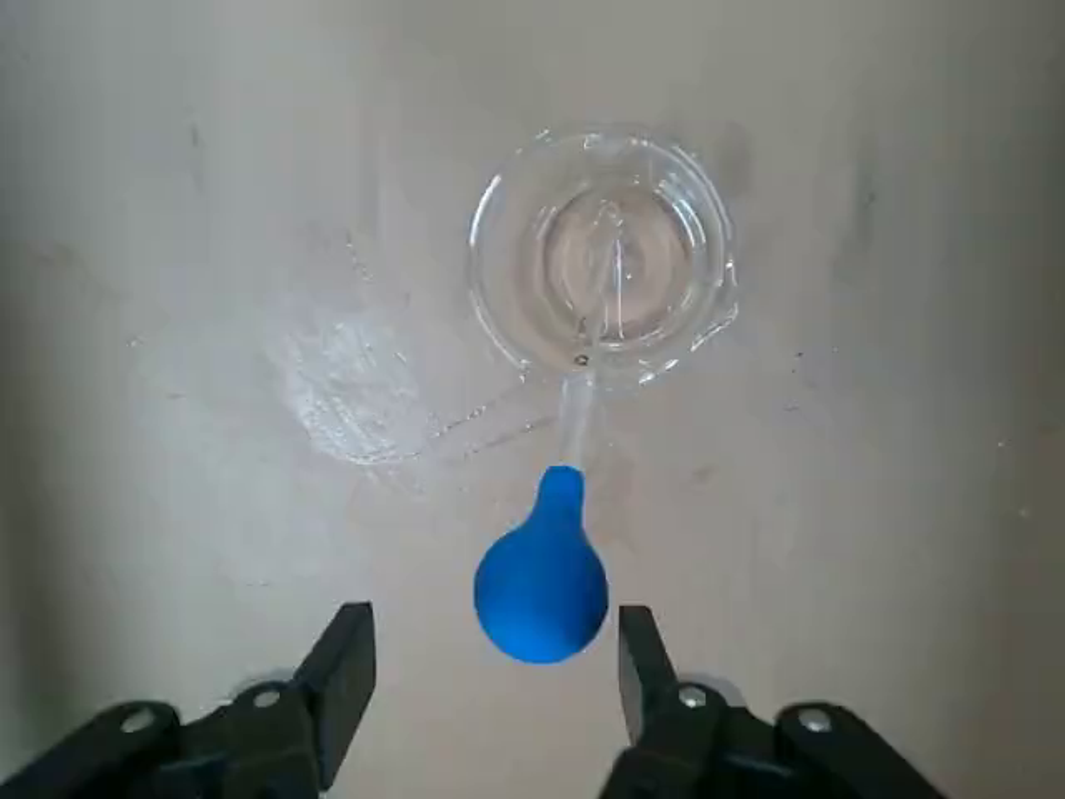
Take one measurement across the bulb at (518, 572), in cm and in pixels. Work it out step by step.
Real size ≈ 3.1 cm
Opposite edges: (474, 582), (596, 555)
Size in the image = sqrt((596 - 474)^2 + (582 - 555)^2) = 125 px
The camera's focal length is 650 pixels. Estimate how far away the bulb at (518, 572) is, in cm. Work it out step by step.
Depth = focal length * real size / size in the image = 650 * 3.1 / 125 = 16.1 cm
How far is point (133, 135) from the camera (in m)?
0.368
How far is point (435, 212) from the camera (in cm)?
34.6
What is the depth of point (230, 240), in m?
0.370
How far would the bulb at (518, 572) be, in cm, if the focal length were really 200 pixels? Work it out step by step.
Depth = focal length * real size / size in the image = 200 * 3.1 / 125 = 5.0 cm
